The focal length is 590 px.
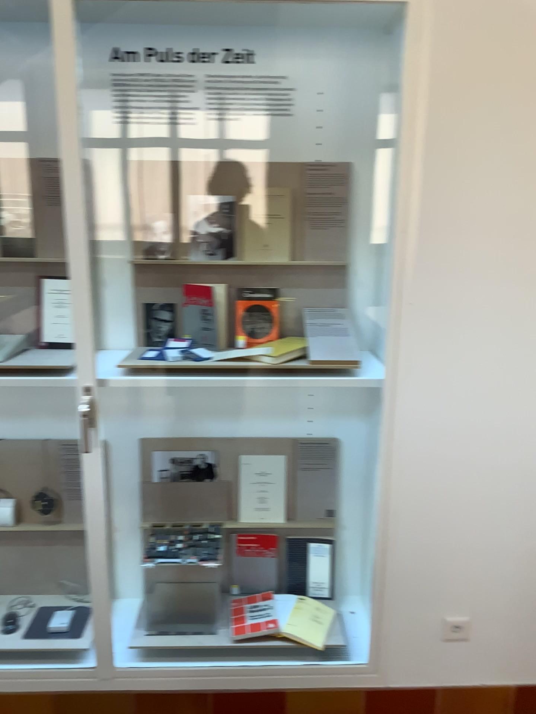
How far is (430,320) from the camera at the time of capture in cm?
165

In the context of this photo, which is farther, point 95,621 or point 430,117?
point 95,621

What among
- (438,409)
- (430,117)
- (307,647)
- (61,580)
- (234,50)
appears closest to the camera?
(430,117)

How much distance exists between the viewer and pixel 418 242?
1.60 meters

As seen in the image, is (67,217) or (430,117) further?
(67,217)

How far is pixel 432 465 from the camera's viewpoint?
5.76 feet

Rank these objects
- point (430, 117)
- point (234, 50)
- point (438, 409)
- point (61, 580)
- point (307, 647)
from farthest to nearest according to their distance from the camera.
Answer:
point (61, 580) → point (307, 647) → point (234, 50) → point (438, 409) → point (430, 117)

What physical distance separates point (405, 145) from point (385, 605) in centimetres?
137

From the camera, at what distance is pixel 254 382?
1.92 meters

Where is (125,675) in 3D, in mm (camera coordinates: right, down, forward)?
(-455, 1050, 1908)

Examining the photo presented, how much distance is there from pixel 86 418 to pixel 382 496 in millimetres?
895

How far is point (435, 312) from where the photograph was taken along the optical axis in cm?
165

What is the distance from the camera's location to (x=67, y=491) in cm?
213

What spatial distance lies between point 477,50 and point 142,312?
123cm

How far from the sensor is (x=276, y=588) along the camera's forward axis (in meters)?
2.20

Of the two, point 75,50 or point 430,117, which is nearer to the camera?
point 430,117

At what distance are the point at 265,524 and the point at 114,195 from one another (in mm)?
1257

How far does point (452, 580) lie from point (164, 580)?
106 centimetres

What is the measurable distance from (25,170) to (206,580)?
1575 millimetres

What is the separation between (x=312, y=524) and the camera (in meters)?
2.17

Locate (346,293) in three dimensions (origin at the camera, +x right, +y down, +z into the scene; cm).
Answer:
(27, -19, 199)

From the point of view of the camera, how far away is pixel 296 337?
1.93 metres

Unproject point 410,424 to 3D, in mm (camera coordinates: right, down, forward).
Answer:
(417, 218, 1722)
